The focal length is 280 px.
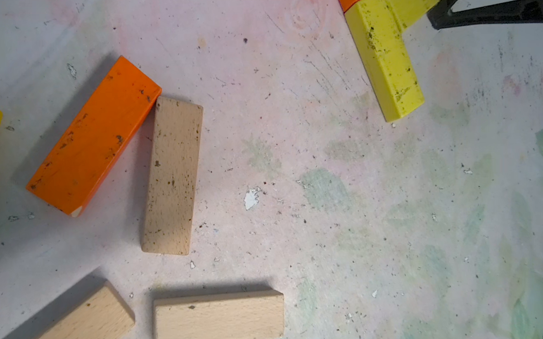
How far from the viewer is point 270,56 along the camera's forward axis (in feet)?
0.709

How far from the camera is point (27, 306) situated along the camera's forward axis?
0.423ft

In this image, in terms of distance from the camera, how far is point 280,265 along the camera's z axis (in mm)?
205

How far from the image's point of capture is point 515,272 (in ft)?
1.088

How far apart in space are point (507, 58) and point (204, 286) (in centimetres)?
36.0

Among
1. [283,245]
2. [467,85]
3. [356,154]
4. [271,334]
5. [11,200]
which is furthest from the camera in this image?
[467,85]

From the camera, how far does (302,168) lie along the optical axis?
0.725 feet

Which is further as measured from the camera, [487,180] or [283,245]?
[487,180]

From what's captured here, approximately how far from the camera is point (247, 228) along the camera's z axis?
196 millimetres

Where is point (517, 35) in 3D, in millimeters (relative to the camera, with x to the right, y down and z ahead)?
(238, -120, 349)

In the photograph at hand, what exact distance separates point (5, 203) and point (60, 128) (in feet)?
0.162

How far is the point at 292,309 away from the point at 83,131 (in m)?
0.181

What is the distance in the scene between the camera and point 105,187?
156mm

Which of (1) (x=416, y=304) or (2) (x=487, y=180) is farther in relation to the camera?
(2) (x=487, y=180)

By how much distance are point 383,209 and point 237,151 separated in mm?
137

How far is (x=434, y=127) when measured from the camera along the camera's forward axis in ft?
0.944

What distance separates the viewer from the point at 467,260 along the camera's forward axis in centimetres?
29.8

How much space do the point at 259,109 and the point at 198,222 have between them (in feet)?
0.286

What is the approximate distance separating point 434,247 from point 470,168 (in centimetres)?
8.2

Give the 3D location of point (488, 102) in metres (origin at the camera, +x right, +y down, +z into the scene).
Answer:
(0.203, -0.057, 0.324)

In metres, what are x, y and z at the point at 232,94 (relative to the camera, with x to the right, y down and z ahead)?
(-0.029, -0.047, 0.200)

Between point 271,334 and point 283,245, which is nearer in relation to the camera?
point 271,334

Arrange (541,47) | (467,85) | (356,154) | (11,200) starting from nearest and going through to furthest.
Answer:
(11,200) < (356,154) < (467,85) < (541,47)
